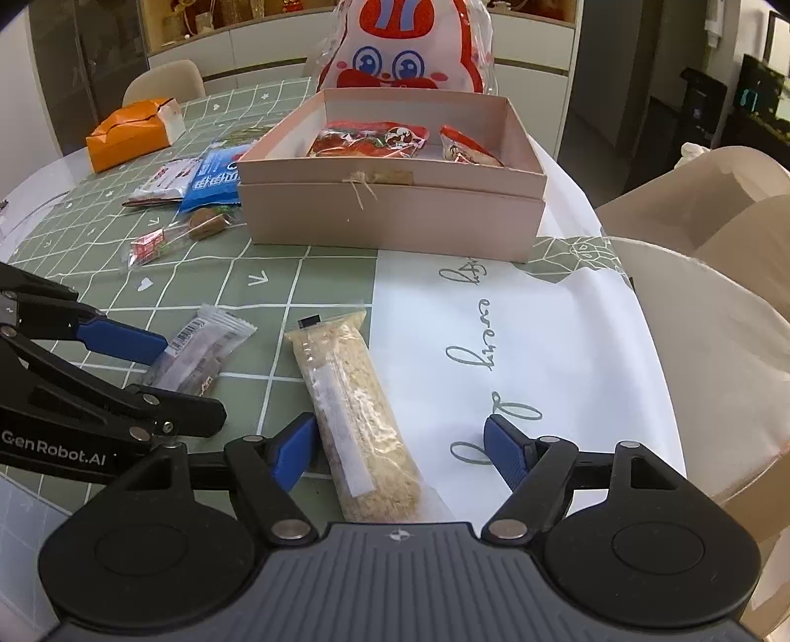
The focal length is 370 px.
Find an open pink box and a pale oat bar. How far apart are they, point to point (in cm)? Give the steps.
Open pink box: at (395, 218), depth ≈ 22.3 cm
Pale oat bar: at (356, 410), depth ≈ 13.2 cm
Difference across the image ≈ 10.2 cm
Depth difference = 22.3 - 13.2 = 9.1 cm
Distance = √(difference across the image² + depth difference²) = √(10.2² + 9.1²) = 13.7 cm
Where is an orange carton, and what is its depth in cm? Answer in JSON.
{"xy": [129, 134], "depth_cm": 38.8}
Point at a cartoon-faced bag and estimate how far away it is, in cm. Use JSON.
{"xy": [405, 55], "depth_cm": 31.0}
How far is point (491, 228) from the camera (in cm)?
22.0
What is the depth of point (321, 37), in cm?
97.3
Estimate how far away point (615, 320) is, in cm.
19.5
